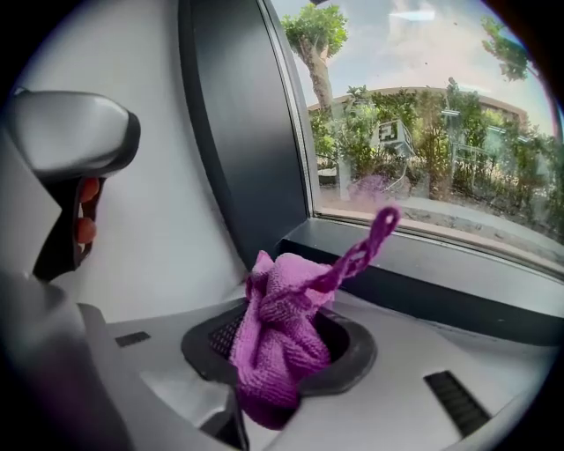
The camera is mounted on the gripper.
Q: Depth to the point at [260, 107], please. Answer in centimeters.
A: Maybe 12.2 centimeters.
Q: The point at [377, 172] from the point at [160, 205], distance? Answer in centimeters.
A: That's roughly 27.0 centimeters.
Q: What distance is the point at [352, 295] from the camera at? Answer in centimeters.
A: 14.0 centimeters or so.
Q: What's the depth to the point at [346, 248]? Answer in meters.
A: The point at [346, 248] sits about 0.142 meters away.
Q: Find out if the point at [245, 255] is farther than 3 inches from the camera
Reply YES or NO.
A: YES
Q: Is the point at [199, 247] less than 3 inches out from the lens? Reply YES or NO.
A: NO
